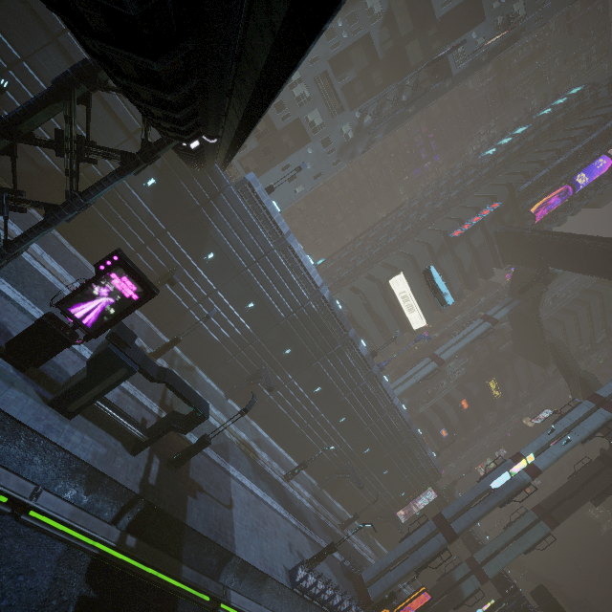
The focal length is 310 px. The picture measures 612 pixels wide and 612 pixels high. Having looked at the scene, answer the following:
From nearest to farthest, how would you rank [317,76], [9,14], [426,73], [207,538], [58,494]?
[58,494] < [207,538] < [9,14] < [317,76] < [426,73]

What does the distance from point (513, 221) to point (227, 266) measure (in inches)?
1768

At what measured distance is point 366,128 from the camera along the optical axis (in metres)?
38.8

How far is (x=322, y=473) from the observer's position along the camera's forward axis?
37312 millimetres

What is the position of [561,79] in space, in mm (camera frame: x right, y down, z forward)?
(59874, -52935, 71625)

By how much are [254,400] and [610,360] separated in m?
92.5

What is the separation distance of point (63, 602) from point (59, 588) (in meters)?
0.43

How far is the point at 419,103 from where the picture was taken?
130 feet

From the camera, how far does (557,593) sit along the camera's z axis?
69.2 meters

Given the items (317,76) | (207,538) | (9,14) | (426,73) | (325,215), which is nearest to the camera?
(207,538)

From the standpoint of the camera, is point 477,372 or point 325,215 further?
point 325,215

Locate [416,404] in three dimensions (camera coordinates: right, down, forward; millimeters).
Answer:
(19400, 17385, 53750)

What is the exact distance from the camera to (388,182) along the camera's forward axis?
219ft

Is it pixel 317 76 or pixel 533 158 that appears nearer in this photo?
pixel 317 76

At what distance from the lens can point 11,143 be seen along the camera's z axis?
10102 mm

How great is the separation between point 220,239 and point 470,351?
4799 cm

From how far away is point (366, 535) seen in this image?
137ft

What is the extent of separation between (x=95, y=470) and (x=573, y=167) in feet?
217

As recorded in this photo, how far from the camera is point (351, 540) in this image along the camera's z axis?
34.9 meters

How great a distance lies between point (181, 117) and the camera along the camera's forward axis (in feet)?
22.4

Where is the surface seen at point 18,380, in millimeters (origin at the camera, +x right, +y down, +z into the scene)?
(-11181, 2884, 11906)

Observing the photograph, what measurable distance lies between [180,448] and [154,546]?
5.06m
